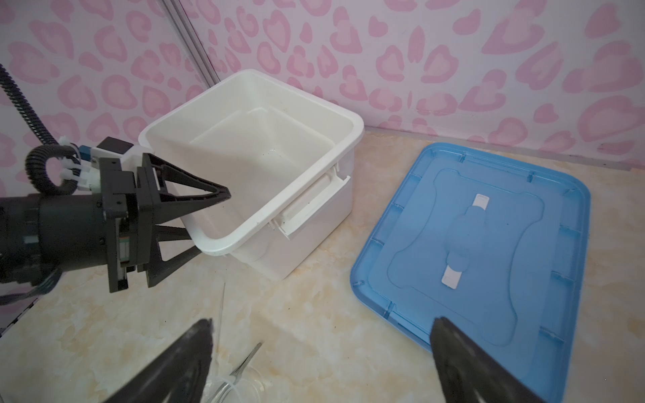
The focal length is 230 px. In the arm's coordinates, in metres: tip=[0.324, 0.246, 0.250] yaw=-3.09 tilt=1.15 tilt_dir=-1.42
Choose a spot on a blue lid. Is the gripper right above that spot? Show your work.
Blue lid: pixel (473, 254)
Going straight down, the gripper lands at: (360, 373)
Offset right in the image ≈ 0.179 m
Offset up in the image ≈ 0.128 m
Image right, in the arm's axes = (cos(yaw), sin(yaw)) = (cos(-3.09), sin(-3.09)) = (-0.999, -0.052)
Image up, in the arm's axes = (-sin(yaw), cos(yaw)) = (0.052, -0.999)
Move = offset right * image right + offset up * image up = 0.179 * (-0.999, -0.052) + 0.128 * (0.052, -0.999) = (-0.172, -0.137) m
Target = tip + move = (0.324, 0.246) + (-0.172, -0.137) = (0.152, 0.109) m
Length of the move = sqrt((-0.172)^2 + (-0.137)^2) = 0.220 m
Lined up (within 0.02 m)? 0.220 >= 0.02, so no
